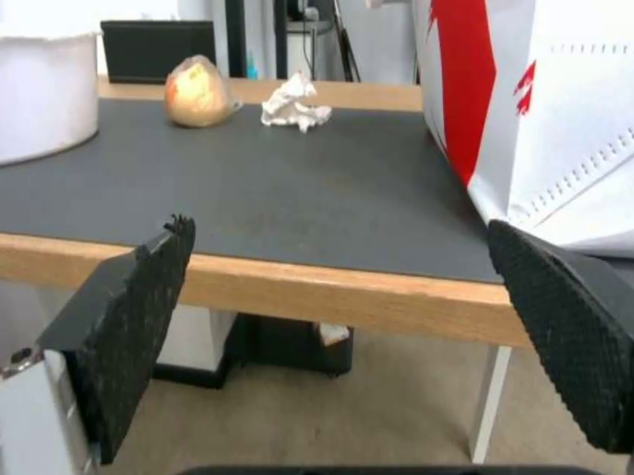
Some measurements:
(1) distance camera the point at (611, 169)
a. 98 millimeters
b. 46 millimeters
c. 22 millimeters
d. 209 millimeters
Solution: d.
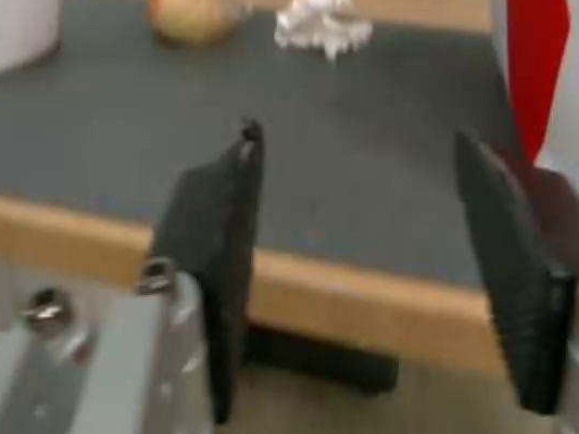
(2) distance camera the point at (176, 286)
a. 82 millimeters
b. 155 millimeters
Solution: a.
